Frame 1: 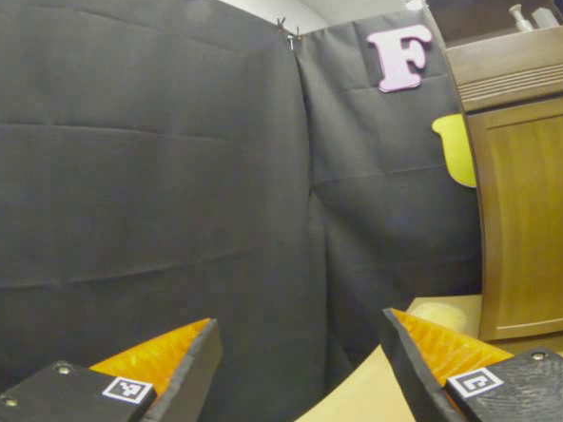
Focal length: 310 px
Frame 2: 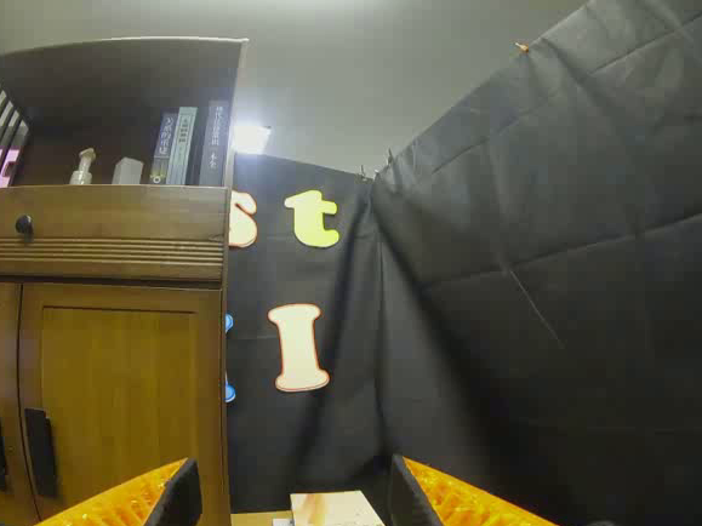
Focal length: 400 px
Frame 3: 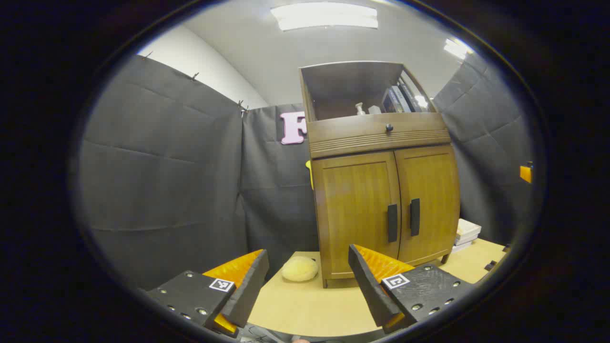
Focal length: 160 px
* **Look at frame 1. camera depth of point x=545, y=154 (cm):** 30.1
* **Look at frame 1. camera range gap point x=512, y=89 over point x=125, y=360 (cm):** 21.6
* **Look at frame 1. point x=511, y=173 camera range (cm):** 33.1
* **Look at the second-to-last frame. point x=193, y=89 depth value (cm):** 75.9
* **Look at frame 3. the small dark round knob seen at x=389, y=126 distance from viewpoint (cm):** 39.0
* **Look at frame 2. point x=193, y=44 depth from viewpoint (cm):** 63.1
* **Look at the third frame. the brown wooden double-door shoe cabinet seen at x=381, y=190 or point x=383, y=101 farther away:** point x=383, y=101
